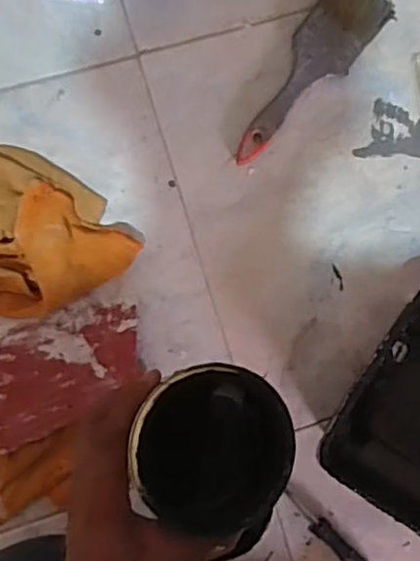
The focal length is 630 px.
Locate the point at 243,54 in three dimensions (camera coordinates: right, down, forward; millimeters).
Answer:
(34, -223, 618)

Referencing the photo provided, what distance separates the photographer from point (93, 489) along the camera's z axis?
44.2 centimetres

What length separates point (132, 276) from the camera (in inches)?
24.47

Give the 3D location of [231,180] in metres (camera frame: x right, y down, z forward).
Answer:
(0.023, -0.099, 0.620)

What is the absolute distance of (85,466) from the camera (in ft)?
1.465

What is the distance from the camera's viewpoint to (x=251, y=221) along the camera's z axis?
0.624m

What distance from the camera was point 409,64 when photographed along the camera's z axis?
2.000ft

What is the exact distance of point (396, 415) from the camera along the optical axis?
62.9 cm

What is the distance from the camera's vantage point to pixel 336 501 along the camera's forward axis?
635 mm

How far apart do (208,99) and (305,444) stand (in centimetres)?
35.6

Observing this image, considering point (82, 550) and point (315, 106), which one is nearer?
point (82, 550)

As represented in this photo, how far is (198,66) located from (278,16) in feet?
0.309

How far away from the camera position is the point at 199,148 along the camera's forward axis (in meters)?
0.620

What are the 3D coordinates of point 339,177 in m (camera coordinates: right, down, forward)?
(0.131, -0.104, 0.622)

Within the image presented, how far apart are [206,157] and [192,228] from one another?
2.82 inches

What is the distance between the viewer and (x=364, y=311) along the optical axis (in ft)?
2.068

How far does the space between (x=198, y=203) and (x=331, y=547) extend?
36.2cm

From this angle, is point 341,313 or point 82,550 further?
point 341,313

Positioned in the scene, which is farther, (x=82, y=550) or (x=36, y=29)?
(x=36, y=29)

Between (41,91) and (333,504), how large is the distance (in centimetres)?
49.5

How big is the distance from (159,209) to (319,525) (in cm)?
34.7
